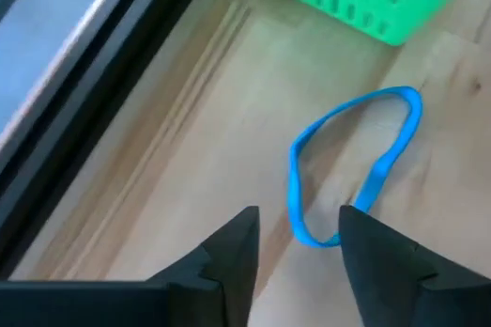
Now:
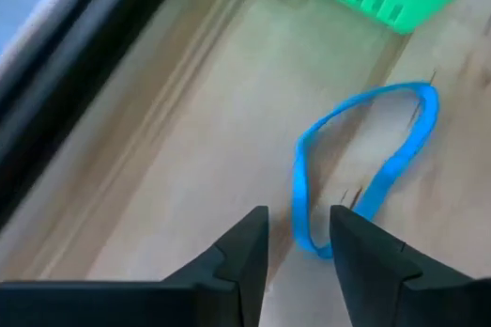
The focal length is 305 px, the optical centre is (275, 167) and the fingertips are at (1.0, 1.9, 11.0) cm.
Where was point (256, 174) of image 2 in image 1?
[257, 175]
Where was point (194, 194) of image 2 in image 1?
[203, 194]
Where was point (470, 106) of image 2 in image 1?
[460, 111]
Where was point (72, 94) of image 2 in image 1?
[100, 108]
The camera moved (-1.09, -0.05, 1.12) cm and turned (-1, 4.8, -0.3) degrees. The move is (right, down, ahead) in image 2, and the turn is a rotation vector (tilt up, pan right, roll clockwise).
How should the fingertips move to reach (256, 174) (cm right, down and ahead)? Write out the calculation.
Match in image 1: (257, 175)
Lens distortion: small
With the camera's turn undone = (257, 175) rotated by (1, -4.8, 0.3) degrees = (231, 170)
Shift in x = 231 − 256 = -25 px
Pixels from centre = 231 − 275 = -44 px
Depth = (focal length × move right − pixels from centre × move ahead) / shift = (305 × (-1.09) − (-44) × 1.12) / (-25) = (-332.45 − (-49.28)) / (-25) = -283.17 / (-25) = 11.3 cm
Right of the camera = (x − centre x) × depth / focal length = (256 − 275) × 11.3 / 305 = -0.7 cm
Down from the camera = (y − centre y) × depth / focal length = (174 − 167) × 11.3 / 305 = 0.3 cm
Offset = (right, down, depth) − fingertips = (-0.7, 0.3, 11.3) − (1.0, 1.9, 11.0) = (-1.7, -1.6, 0.3) cm
Between the fingers? maybe
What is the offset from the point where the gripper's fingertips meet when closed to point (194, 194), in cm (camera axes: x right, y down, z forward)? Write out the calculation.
Match in image 1: (203, 194)
Lens distortion: small
With the camera's turn undone = (203, 194) rotated by (1, -4.8, 0.3) degrees = (175, 189)
Shift in x = 175 − 194 = -19 px
Pixels from centre = 175 − 275 = -100 px
Depth = (focal length × move right − pixels from centre × move ahead) / shift = (305 × (-1.09) − (-100) × 1.12) / (-19) = (-332.45 − (-112)) / (-19) = -220.45 / (-19) = 11.6 cm
Right of the camera = (x − centre x) × depth / focal length = (194 − 275) × 11.6 / 305 = -3.1 cm
Down from the camera = (y − centre y) × depth / focal length = (194 − 167) × 11.6 / 305 = 1.0 cm
Offset = (right, down, depth) − fingertips = (-3.1, 1.0, 11.6) − (1.0, 1.9, 11.0) = (-4.1, -0.9, 0.6) cm
Between the fingers? maybe
